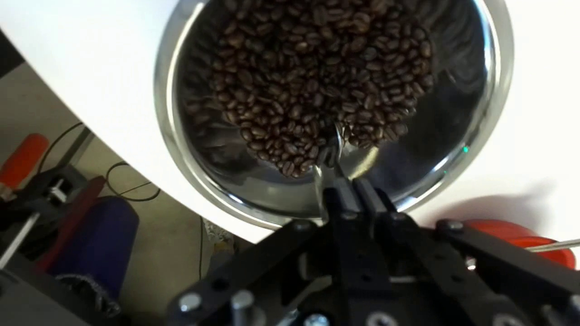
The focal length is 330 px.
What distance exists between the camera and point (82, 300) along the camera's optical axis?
0.990 feet

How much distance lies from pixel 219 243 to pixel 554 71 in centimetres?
152.5

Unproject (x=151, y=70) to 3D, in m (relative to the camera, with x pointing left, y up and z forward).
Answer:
(0.107, 0.073, 0.259)

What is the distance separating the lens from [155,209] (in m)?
1.55

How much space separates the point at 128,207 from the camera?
4.921 ft

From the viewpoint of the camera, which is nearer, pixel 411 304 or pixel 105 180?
pixel 411 304

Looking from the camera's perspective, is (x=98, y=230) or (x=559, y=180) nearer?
(x=559, y=180)

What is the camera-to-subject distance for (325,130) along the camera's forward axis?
208 millimetres

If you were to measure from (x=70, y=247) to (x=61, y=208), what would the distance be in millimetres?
1138

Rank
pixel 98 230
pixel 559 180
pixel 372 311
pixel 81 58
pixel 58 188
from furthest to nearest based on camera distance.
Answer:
pixel 98 230, pixel 559 180, pixel 58 188, pixel 81 58, pixel 372 311

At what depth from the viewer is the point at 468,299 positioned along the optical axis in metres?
0.08

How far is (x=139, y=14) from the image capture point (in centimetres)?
23.2

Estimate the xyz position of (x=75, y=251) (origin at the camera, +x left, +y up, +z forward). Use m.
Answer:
(0.764, -0.316, 1.188)

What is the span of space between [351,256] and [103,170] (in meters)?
1.50

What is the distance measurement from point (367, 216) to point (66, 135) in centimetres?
137.1

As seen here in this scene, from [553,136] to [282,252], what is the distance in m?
0.34

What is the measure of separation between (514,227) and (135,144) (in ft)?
1.33

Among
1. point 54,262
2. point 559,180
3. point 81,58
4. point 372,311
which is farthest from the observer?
point 54,262

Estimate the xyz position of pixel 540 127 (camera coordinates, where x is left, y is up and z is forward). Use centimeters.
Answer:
(-23.7, 3.4, 31.5)

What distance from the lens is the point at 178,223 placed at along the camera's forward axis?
5.295 feet

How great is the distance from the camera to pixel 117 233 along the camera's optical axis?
4.505 feet

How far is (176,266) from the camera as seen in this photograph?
1822 millimetres

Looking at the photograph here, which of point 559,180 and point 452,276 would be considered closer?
point 452,276
